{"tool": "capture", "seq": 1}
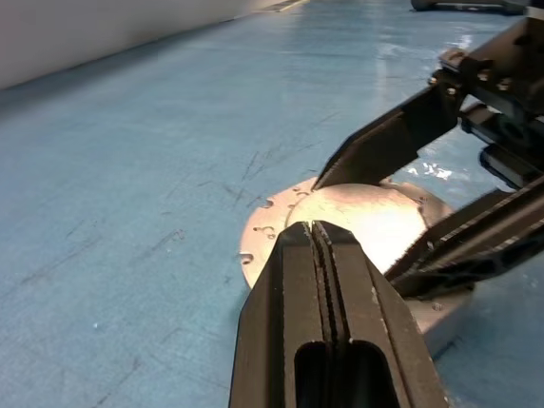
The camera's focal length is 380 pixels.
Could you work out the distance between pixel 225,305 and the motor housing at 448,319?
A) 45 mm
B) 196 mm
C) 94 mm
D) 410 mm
C
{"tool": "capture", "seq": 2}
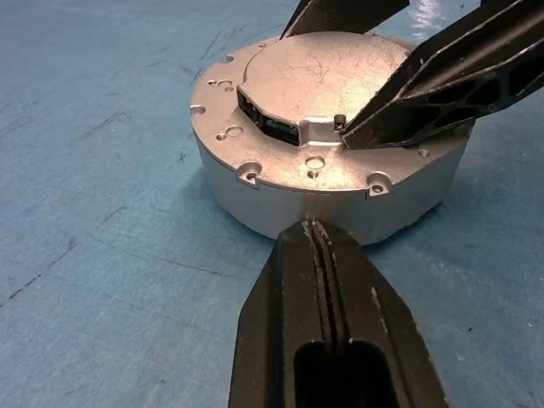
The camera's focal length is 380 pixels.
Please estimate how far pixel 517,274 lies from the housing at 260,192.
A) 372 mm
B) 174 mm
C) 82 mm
C
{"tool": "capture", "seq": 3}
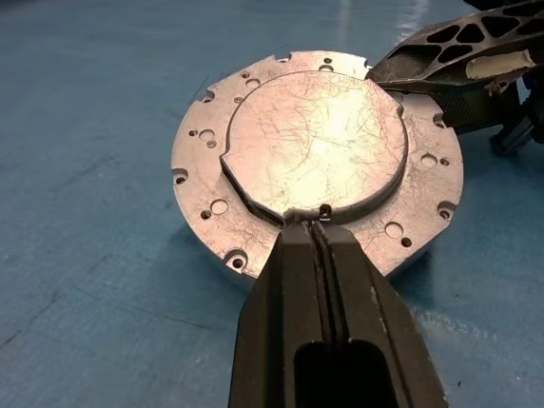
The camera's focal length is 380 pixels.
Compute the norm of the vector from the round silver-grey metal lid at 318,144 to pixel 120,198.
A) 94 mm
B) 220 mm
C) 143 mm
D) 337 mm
A
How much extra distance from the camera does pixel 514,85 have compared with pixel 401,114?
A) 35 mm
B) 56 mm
A
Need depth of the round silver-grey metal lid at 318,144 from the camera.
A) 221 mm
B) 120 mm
B
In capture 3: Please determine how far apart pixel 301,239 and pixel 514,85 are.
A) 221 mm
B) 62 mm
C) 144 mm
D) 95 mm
C
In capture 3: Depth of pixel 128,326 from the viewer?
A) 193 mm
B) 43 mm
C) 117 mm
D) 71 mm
C
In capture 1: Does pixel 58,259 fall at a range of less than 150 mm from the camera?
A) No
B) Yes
A
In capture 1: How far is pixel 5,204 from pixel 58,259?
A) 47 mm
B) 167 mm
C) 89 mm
C
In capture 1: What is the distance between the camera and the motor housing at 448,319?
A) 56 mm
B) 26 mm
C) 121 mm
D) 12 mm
C
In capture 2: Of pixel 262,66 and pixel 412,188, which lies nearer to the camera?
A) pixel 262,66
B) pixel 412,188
B
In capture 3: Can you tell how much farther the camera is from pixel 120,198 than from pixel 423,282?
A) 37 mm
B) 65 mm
A
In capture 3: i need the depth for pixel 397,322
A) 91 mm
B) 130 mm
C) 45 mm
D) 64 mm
D
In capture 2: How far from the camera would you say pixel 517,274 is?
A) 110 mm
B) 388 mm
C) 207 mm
A
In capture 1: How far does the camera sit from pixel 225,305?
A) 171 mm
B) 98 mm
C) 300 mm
A
